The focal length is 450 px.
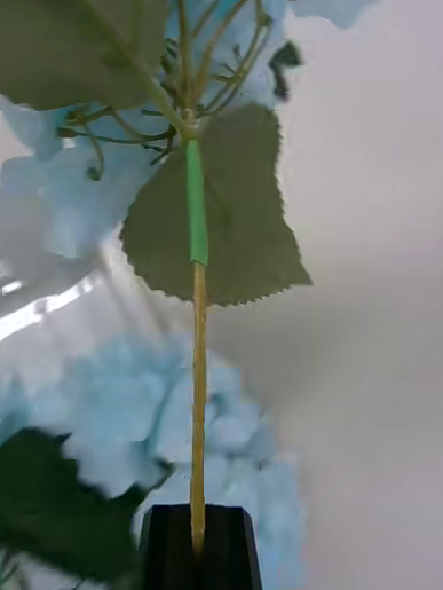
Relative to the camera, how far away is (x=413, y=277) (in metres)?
0.43

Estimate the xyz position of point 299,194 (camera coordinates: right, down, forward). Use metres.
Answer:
(0.073, -0.095, 0.428)

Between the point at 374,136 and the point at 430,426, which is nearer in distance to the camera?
the point at 430,426

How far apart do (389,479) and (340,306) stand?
14.9cm

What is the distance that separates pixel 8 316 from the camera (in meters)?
0.34

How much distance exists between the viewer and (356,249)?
424mm

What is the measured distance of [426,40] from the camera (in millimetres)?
515

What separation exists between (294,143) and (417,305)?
0.633 ft

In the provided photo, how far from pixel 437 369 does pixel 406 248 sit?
4.57 inches

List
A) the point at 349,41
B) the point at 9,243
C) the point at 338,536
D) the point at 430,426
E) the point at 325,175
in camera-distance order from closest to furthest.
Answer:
1. the point at 9,243
2. the point at 338,536
3. the point at 430,426
4. the point at 325,175
5. the point at 349,41

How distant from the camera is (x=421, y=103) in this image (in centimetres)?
48.8

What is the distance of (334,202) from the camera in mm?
433

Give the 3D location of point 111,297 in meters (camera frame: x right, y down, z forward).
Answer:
(-0.090, 0.002, 0.364)

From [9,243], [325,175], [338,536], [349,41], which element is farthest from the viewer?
[349,41]

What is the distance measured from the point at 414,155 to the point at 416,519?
343 mm

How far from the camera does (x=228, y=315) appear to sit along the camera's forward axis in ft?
1.26

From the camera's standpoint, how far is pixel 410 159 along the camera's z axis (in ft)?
1.52

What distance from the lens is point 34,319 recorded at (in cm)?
34.5

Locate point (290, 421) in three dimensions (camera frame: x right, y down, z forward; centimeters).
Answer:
(5.6, 10.3, 37.0)

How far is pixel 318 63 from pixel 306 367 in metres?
0.32

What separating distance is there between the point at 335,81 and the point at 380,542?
0.43 metres

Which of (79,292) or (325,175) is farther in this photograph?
(325,175)
